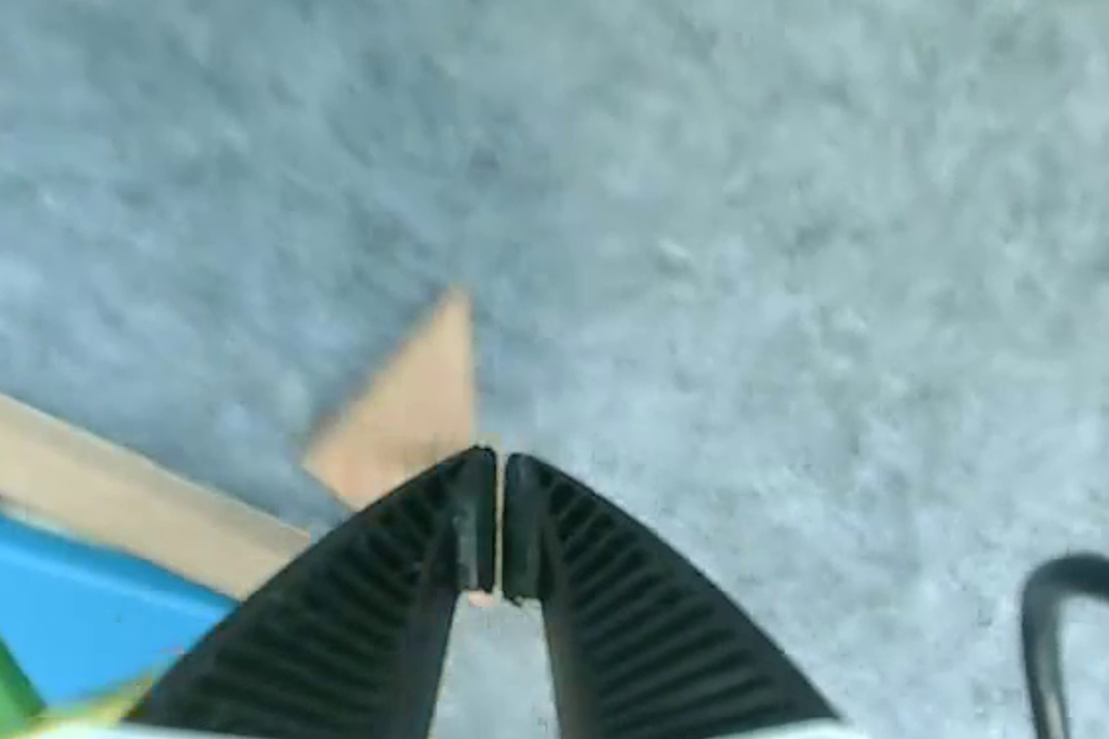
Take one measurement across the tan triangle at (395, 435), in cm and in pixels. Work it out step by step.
Actual size ≈ 3.0 cm
Opposite edges: (339, 496), (471, 355)
Apparent size = sqrt((471 - 339)^2 + (496 - 355)^2) = 193 px
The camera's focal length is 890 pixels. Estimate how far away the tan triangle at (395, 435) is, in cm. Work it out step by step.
Distance = focal length * actual size / apparent size = 890 * 3.0 / 193 = 13.8 cm
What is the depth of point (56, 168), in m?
0.126
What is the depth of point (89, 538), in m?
0.130
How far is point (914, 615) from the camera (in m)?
0.140
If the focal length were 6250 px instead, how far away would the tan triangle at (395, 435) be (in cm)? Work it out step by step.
Distance = focal length * actual size / apparent size = 6250 * 3.0 / 193 = 97.2 cm
